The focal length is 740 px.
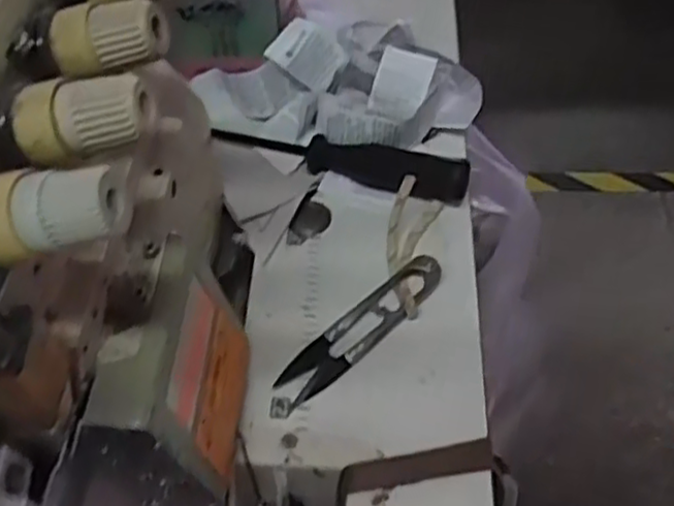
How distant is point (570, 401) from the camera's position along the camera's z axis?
1.104m

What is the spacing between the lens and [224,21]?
0.434 meters

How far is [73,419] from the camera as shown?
0.757 feet

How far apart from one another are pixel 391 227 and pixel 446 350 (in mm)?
73

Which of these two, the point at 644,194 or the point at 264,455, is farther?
the point at 644,194

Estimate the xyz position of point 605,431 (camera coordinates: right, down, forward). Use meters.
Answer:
(0.397, 0.264, 1.106)

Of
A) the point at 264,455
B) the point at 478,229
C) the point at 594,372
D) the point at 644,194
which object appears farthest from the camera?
the point at 644,194

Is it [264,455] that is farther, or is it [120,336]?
[264,455]

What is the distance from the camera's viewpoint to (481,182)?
49.7 centimetres

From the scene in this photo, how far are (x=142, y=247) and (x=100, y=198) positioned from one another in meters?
0.103

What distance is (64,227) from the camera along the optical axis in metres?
0.171

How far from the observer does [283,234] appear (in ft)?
1.302

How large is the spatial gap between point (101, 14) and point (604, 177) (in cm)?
133.6

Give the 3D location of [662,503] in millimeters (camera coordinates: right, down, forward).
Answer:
(475, 366, 1094)

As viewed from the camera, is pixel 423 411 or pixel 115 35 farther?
pixel 423 411

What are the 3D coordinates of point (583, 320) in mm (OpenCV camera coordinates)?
(383, 105, 1160)

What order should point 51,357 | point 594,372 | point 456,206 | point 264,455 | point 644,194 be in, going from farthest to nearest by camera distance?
point 644,194 → point 594,372 → point 456,206 → point 264,455 → point 51,357

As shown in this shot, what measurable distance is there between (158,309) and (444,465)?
14.4cm

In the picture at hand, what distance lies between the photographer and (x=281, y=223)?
40.0 cm

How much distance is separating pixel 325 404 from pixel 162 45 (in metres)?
0.183

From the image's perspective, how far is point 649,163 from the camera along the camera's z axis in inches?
56.71

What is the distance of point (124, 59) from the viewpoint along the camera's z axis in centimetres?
21.4

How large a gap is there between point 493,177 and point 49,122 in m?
0.355
